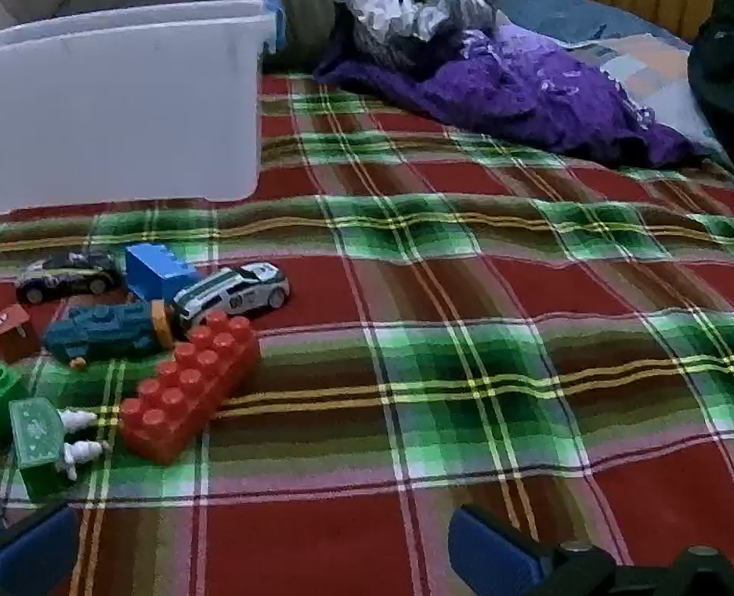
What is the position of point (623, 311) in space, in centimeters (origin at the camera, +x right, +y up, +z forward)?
(14.9, -0.4, 31.5)

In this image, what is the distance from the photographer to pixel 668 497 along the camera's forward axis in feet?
0.703

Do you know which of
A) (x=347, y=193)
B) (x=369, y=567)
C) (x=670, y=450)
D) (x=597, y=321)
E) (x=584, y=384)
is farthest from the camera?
(x=347, y=193)

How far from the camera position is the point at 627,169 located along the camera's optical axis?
53.9 cm

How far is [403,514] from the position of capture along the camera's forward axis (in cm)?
20.4

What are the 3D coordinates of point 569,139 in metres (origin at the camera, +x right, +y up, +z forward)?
(0.204, 0.160, 0.544)

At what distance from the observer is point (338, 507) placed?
0.204m

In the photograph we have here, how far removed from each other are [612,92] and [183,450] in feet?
1.843

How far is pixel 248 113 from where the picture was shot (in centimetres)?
39.1

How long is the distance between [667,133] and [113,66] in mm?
551

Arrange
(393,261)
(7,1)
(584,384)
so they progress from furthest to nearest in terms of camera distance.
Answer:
(7,1) > (393,261) > (584,384)

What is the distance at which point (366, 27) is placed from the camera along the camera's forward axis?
2.228ft

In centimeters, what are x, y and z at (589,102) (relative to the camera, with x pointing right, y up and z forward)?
(23.3, 20.2, 54.9)

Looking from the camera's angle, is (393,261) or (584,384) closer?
(584,384)

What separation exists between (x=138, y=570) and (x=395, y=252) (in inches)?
9.39

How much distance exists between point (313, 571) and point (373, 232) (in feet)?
0.772

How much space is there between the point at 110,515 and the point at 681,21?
1344 millimetres

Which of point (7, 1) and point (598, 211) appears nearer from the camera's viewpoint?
point (598, 211)

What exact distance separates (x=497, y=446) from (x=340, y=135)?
393 mm

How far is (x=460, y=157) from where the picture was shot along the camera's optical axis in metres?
0.508

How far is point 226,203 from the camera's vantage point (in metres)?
0.409

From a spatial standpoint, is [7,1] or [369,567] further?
[7,1]

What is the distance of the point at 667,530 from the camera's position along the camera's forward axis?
202 millimetres
